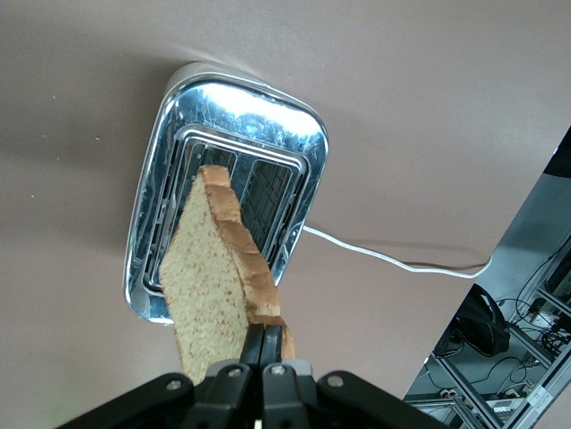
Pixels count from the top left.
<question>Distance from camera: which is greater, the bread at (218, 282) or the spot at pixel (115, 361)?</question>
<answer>The spot at pixel (115, 361)</answer>
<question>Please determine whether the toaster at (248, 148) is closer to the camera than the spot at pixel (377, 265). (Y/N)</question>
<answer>Y</answer>
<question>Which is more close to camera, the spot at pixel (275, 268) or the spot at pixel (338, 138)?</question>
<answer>The spot at pixel (275, 268)</answer>
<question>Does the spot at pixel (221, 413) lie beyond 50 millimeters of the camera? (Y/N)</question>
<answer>Y</answer>
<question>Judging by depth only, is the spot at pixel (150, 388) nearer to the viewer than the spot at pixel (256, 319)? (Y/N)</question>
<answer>Y</answer>
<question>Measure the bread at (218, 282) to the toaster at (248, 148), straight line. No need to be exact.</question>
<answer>135 millimeters</answer>
